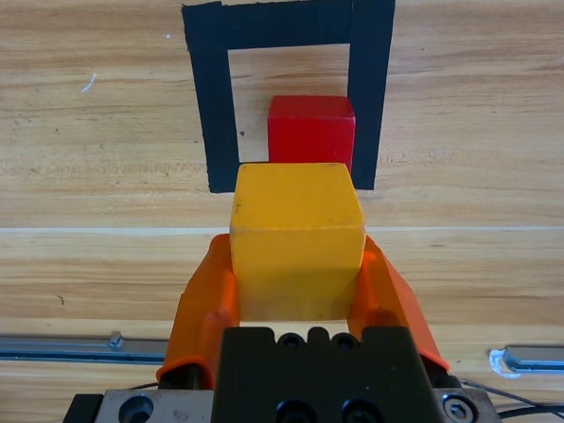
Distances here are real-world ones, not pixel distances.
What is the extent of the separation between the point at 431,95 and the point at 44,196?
9.73 inches

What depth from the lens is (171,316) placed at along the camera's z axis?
29.7 cm

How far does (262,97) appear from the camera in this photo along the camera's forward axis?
20.4cm

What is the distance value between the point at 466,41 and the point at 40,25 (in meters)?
0.214

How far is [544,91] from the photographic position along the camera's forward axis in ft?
0.639

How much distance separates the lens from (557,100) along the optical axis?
197mm

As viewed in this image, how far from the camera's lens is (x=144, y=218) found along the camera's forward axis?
0.248 m

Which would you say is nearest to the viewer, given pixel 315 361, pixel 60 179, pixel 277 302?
pixel 315 361

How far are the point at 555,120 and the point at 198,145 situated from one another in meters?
0.198

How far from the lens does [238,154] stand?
22.2 cm

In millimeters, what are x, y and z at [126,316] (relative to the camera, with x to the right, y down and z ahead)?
(-128, 87, 300)

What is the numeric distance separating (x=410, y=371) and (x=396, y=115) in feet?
0.534

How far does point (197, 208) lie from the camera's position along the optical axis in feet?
0.795

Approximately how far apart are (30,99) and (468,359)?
367mm

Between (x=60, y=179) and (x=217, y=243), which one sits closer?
(x=217, y=243)

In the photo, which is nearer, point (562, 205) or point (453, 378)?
point (453, 378)

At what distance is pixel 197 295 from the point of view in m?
0.106

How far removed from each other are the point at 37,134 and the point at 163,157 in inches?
3.02

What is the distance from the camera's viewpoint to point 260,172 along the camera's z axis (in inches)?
5.15

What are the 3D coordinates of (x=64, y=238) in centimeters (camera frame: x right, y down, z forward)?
(-15.6, 2.0, 26.1)

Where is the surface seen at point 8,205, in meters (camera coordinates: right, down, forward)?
(-0.187, -0.004, 0.248)

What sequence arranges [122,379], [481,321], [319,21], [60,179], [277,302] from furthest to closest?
[122,379]
[481,321]
[60,179]
[319,21]
[277,302]

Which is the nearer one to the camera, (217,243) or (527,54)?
(217,243)
